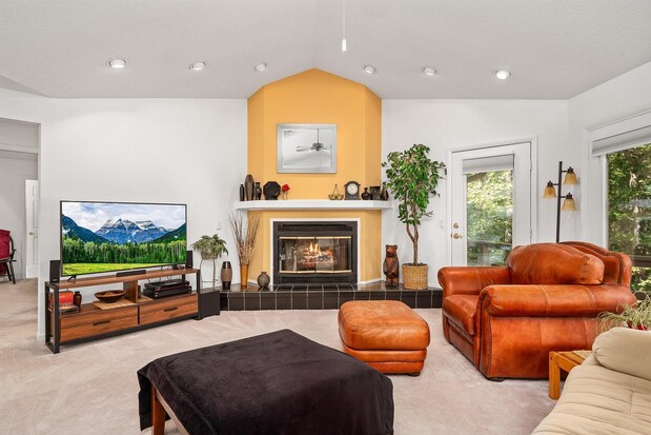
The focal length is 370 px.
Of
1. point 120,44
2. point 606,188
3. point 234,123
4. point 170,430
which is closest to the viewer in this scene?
point 170,430

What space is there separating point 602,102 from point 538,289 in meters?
2.58

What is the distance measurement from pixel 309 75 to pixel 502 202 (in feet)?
9.60

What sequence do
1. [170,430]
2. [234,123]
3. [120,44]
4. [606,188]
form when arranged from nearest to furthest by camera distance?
[170,430] < [120,44] < [606,188] < [234,123]

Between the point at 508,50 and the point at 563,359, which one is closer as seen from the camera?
the point at 563,359

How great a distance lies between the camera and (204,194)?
4.68 metres

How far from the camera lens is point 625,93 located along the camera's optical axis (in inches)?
136

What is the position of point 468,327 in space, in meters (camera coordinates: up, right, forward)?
(-0.77, 1.01, 2.60)

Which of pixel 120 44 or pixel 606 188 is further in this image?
pixel 606 188

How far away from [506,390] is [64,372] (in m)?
3.07

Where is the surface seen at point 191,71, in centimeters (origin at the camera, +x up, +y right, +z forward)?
(156, -142, 395)

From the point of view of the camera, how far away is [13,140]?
16.1 ft

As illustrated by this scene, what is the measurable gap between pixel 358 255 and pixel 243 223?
60.8 inches

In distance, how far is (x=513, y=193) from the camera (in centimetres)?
455

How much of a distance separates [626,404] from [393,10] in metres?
3.20

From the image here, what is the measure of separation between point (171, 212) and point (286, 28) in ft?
7.41

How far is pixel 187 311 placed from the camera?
395 cm

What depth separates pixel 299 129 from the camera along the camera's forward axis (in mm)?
4736

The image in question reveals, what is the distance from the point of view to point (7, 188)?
7030mm

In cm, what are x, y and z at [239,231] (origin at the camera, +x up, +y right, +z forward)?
(-18, -111, 477)

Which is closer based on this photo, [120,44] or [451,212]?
[120,44]

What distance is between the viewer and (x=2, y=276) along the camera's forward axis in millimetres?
6829

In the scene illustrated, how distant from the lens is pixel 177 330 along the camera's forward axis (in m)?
3.68
